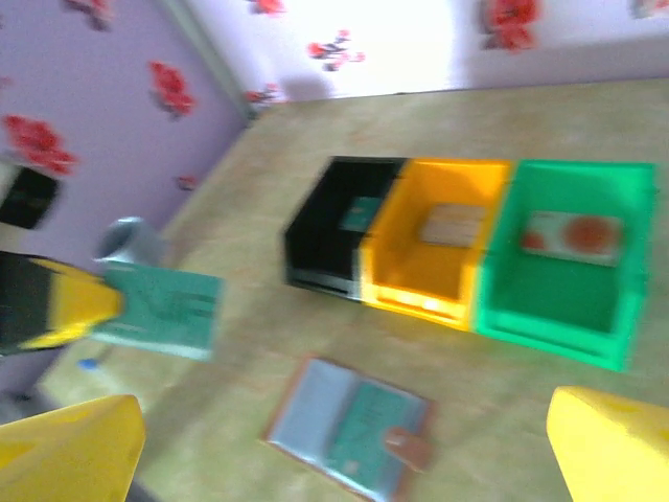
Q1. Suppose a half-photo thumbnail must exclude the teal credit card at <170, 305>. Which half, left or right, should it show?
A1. right

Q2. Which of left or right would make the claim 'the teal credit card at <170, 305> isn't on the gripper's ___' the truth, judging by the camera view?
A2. right

